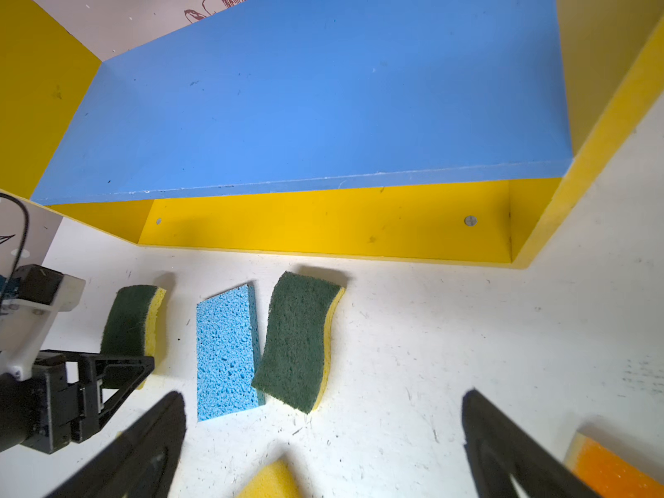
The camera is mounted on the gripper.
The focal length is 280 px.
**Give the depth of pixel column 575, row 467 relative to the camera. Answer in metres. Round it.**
About 0.18 metres from the camera.

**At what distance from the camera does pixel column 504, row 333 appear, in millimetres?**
Roughly 229 millimetres from the viewpoint.

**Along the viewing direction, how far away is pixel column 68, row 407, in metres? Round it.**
Around 0.24 metres.

